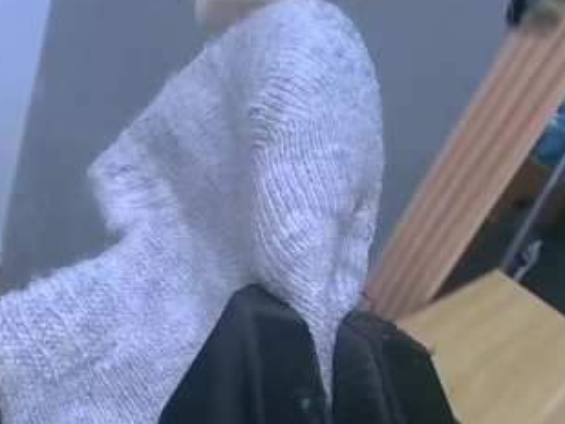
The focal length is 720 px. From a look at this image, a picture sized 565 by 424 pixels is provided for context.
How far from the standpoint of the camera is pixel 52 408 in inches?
3.72

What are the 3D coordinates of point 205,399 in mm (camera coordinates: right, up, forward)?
(-8, -19, 70)

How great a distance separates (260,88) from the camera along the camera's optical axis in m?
0.102

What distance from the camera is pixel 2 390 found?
94 mm

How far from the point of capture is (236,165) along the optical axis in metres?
0.104

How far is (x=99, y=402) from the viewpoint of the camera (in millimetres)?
96

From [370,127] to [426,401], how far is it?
0.047 meters

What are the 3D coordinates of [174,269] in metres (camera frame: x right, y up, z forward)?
(-0.016, -0.009, 0.108)

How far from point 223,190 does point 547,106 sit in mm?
375

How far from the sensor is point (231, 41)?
11.4cm

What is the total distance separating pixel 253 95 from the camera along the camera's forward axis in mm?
103

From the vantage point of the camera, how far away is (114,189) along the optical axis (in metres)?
0.122

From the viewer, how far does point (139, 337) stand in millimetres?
102

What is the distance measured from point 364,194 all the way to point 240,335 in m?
0.034

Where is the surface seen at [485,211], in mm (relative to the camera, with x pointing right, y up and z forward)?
(138, -1, 494)

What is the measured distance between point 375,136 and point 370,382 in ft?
0.149
